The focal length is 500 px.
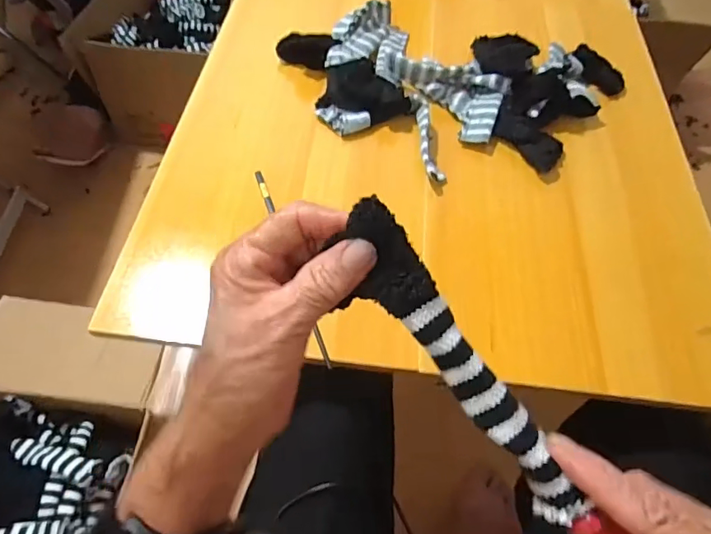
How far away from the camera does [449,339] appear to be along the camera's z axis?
23.4 centimetres

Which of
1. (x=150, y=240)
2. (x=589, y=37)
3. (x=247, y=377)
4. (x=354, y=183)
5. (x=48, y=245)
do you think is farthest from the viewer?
(x=48, y=245)

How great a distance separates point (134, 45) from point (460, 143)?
33.95 inches

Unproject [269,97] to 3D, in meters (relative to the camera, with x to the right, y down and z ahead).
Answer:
(-0.108, -0.215, 0.622)

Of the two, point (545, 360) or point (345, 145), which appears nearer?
point (545, 360)

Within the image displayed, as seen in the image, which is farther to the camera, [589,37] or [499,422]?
[589,37]

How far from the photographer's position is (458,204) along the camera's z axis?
53.2cm

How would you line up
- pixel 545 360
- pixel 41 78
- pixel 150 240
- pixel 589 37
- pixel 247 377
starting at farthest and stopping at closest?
pixel 41 78 → pixel 589 37 → pixel 150 240 → pixel 545 360 → pixel 247 377

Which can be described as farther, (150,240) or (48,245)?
(48,245)

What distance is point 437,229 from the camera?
51.5 centimetres

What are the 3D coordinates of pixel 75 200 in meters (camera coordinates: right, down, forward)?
(-0.687, -0.164, 1.208)

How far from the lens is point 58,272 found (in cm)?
121.5

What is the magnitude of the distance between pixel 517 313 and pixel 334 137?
0.945 ft

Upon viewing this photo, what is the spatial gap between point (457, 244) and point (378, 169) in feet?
0.44

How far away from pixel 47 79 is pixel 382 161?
135.4 centimetres

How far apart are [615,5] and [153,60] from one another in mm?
922

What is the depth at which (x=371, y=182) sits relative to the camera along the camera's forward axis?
21.92 inches

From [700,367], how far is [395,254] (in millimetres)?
365

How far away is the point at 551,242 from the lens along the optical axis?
1.696 feet

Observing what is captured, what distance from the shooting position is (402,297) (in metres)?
0.23

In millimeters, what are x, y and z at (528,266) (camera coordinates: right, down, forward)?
(170, -1, 495)

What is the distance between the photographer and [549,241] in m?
0.52

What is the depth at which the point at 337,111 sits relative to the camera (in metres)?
0.59
